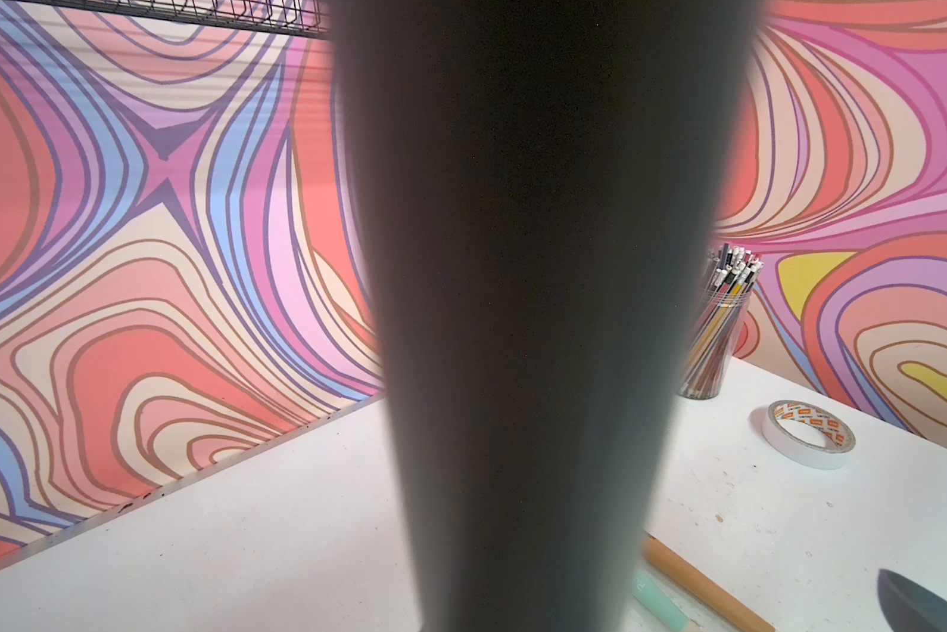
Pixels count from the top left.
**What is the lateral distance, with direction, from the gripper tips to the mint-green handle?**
right 0.115 m

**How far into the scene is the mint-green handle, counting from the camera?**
0.331 m

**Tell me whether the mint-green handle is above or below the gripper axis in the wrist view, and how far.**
down 0.238 m

